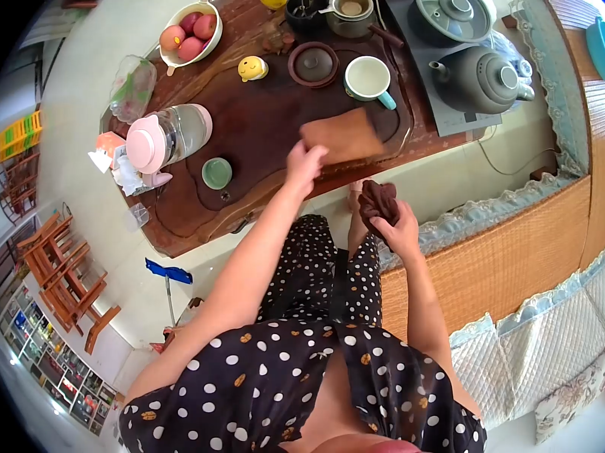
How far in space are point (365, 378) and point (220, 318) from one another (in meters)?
0.18

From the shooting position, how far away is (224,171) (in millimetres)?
536

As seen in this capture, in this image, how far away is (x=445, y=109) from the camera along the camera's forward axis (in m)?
0.41

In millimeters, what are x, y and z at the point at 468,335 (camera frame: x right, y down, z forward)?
(810, 547, 831)

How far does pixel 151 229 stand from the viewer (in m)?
0.78

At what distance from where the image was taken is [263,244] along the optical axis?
348 millimetres

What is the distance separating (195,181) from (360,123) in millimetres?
453

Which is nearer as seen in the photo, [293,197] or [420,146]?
[293,197]

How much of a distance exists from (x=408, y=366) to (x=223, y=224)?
584 mm

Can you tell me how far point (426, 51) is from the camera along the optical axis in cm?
34.7

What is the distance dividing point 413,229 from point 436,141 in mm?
271

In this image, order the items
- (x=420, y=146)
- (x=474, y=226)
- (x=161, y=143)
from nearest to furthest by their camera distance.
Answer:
1. (x=161, y=143)
2. (x=420, y=146)
3. (x=474, y=226)

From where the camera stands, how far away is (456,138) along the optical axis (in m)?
0.47

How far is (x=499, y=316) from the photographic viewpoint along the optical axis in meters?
0.75

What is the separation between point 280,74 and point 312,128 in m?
0.18

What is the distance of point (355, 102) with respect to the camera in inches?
17.57

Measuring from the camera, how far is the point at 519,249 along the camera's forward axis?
601 millimetres

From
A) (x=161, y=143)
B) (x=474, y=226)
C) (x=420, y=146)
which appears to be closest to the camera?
(x=161, y=143)

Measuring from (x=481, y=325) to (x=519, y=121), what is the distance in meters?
1.05

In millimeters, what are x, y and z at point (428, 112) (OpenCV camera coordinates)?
(331, -311, 500)

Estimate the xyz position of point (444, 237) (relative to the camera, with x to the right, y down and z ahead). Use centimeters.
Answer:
(54.8, 4.4, 77.7)
